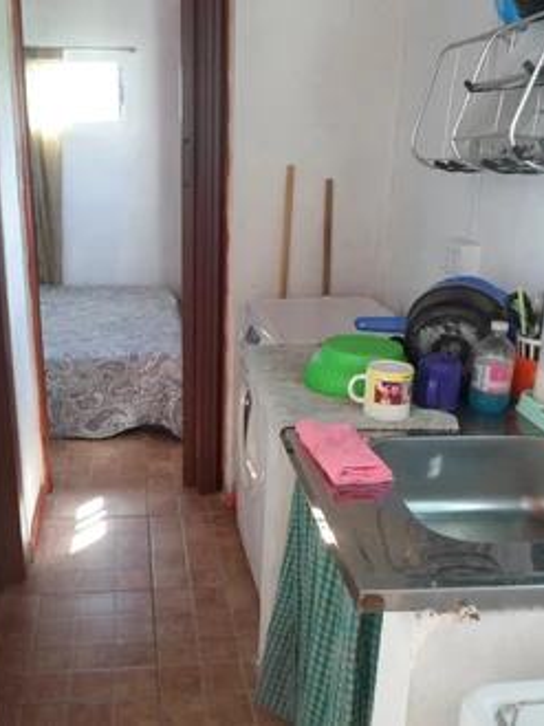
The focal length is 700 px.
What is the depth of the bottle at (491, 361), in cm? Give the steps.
Edge pixels: (498, 319), (487, 414)
True size ≈ 17.1 cm
Apparent size = √((498 − 487)² + (414 − 319)²) = 96 px
Depth = focal length × true size / apparent size = 700 × 17.1 / 96 = 124.7 cm
